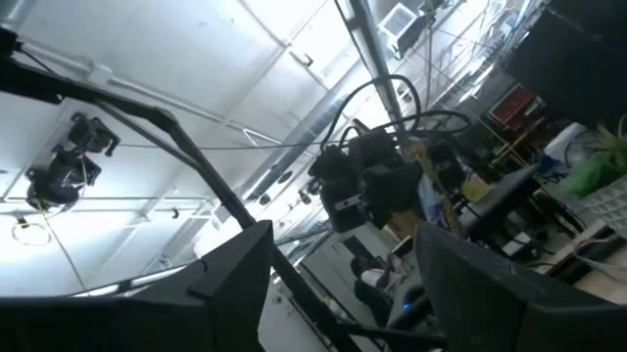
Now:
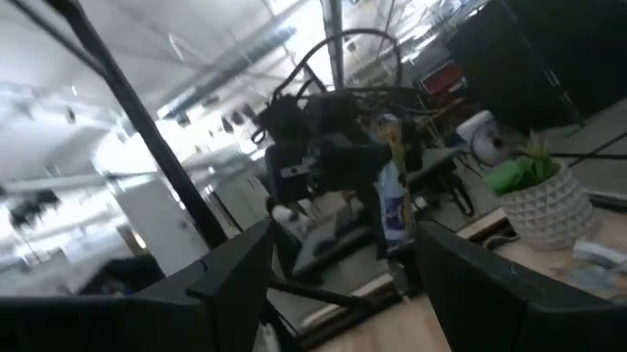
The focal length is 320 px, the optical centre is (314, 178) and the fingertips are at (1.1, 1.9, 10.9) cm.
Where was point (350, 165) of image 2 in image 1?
[391, 188]
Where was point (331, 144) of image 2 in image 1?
[371, 173]
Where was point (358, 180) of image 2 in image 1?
[402, 200]
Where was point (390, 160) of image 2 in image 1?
[422, 174]
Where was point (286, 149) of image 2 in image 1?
[336, 186]
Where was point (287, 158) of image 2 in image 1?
[339, 195]
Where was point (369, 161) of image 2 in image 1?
[407, 181]
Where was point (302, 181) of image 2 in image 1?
[355, 211]
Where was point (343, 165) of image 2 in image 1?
[385, 189]
